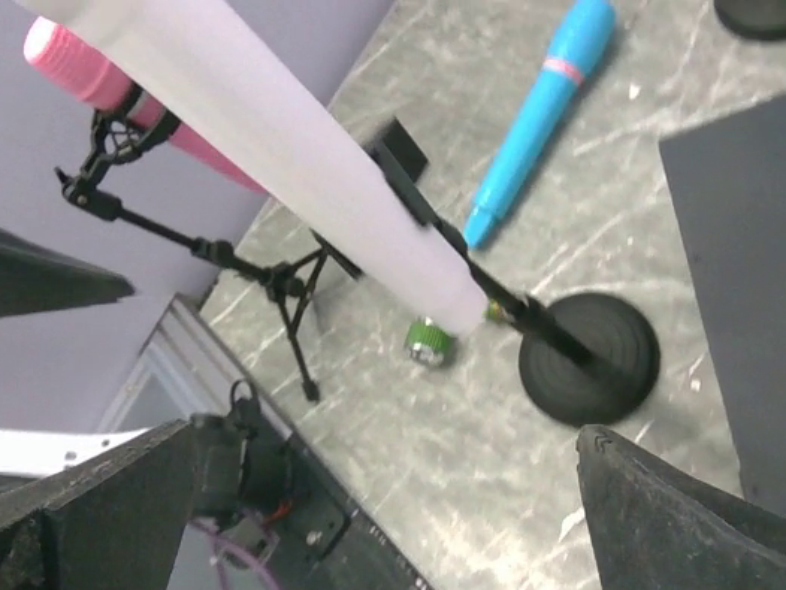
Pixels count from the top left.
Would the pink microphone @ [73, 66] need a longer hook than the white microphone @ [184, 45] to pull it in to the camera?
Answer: yes
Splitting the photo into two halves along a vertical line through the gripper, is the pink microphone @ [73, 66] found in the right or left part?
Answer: left
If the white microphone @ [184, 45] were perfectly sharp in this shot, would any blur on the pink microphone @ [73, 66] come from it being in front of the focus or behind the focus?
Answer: behind the focus
